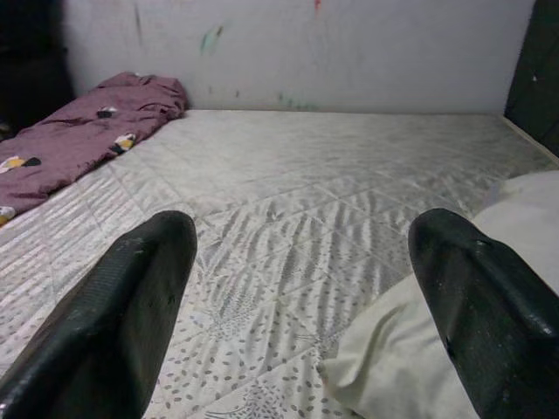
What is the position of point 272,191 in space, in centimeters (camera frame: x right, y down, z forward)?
(-1.9, -4.1, 83.3)

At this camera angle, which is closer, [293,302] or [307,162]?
[293,302]

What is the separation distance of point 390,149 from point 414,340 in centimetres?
78.5

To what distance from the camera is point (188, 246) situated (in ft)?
0.330

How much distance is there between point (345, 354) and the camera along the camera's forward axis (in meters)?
0.367

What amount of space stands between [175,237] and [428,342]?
0.984 feet

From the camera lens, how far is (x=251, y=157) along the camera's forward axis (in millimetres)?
1016

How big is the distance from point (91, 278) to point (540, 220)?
481 mm

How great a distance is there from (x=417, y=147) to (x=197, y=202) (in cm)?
65.0

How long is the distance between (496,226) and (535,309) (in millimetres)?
431

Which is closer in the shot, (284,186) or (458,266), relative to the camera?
(458,266)

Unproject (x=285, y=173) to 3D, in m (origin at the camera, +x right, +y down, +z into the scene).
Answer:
(0.010, -0.092, 0.918)

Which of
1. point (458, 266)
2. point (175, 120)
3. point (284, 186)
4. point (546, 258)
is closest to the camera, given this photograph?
point (458, 266)

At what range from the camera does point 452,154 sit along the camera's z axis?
0.985 m

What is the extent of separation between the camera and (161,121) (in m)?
1.306

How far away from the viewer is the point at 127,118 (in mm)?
1277

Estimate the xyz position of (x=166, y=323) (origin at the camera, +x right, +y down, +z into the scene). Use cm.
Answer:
(-2.7, 2.6, 8.3)

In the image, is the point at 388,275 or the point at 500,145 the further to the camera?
the point at 500,145

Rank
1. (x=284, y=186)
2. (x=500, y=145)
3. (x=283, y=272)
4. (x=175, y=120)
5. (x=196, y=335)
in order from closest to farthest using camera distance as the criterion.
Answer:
(x=196, y=335) → (x=283, y=272) → (x=284, y=186) → (x=500, y=145) → (x=175, y=120)

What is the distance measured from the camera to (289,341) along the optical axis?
0.463 meters

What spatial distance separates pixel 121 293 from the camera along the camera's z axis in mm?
62

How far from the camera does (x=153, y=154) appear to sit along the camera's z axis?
3.527 feet

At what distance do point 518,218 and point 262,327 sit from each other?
0.348 meters
